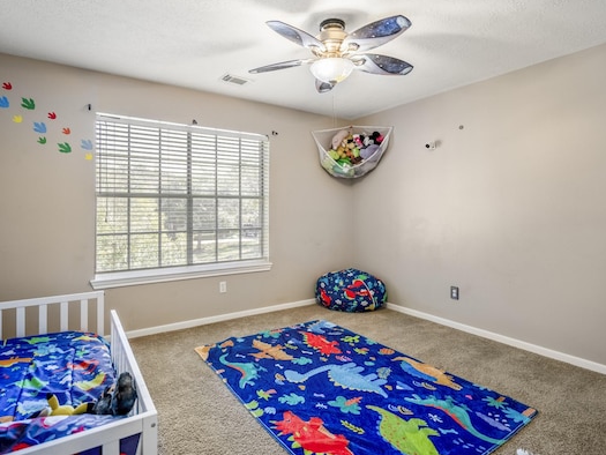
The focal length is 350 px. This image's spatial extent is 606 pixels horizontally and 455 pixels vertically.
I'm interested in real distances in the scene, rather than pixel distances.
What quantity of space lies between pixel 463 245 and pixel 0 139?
13.7ft

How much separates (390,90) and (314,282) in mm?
2403

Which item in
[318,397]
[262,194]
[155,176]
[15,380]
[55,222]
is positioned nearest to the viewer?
[15,380]

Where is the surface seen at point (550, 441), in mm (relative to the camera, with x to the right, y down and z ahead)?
(1276, 1110, 1886)

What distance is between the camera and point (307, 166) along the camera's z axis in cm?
432

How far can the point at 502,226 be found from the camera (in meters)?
3.25

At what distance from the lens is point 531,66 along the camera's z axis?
3004mm

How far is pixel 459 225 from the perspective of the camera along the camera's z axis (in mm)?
3586

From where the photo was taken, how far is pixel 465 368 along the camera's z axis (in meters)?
2.72

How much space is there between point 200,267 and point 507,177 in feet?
10.1

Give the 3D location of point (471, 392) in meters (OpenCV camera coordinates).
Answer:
(1.10, 1.08, 2.35)

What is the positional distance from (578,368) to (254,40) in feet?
11.3

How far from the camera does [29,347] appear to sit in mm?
2066

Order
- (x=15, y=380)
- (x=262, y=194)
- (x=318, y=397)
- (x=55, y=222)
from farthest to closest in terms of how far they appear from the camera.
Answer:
(x=262, y=194) → (x=55, y=222) → (x=318, y=397) → (x=15, y=380)

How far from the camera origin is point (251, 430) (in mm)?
1909

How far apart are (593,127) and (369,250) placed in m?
2.50

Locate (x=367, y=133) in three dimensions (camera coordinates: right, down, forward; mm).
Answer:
(805, -1187, 4392)

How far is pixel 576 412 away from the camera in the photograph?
2.15 meters

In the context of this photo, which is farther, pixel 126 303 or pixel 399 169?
pixel 399 169

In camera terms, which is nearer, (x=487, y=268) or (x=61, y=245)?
(x=61, y=245)

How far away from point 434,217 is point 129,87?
3.32 m

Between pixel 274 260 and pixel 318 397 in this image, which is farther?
pixel 274 260

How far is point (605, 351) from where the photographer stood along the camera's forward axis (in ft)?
8.83
